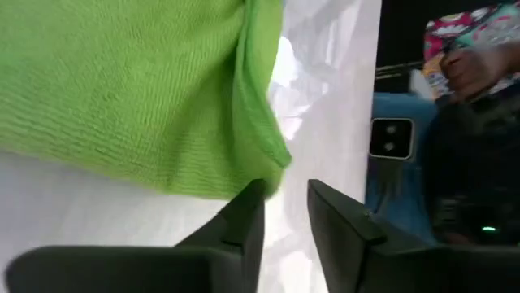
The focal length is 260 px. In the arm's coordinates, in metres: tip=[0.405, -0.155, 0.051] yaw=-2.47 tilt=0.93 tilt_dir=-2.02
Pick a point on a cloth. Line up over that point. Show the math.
Cloth: pixel (136, 76)
Going straight down, the gripper lands at: (225, 187)
Error right in the picture ≈ -0.047 m
Error up in the picture ≈ 0.046 m
Picture right, in the arm's axes = (cos(yaw), sin(yaw)) = (cos(-2.47), sin(-2.47)) = (-0.783, -0.622)
Picture up, in the arm's axes = (-sin(yaw), cos(yaw)) = (0.622, -0.783)
Move = error right × picture right + error up × picture up = -0.047 × (-0.783, -0.622) + 0.046 × (0.622, -0.783) = (0.065, -0.007) m
Goal = tip + move = (0.405, -0.155) + (0.065, -0.007) = (0.470, -0.162) m
Length of the move = √(0.065² + (-0.007)²) = 0.065 m
Lined up to begin with (within 0.02 m)? 0.065 ≥ 0.02, so no
